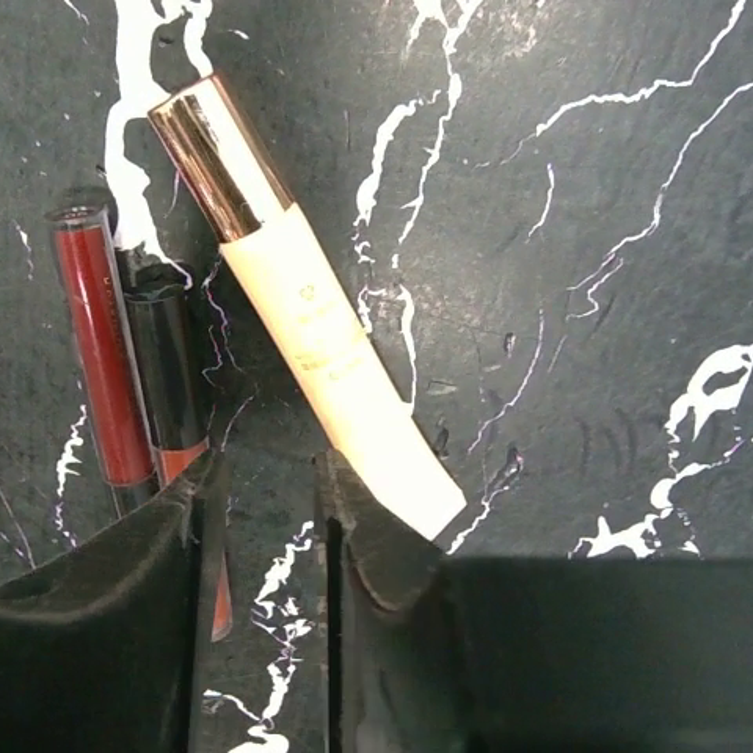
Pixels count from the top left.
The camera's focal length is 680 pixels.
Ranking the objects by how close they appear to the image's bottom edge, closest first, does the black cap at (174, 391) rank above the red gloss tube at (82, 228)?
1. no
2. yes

2

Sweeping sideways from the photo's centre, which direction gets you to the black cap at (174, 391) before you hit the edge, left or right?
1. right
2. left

2

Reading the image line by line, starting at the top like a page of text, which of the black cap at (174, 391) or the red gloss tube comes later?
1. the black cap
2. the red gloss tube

1

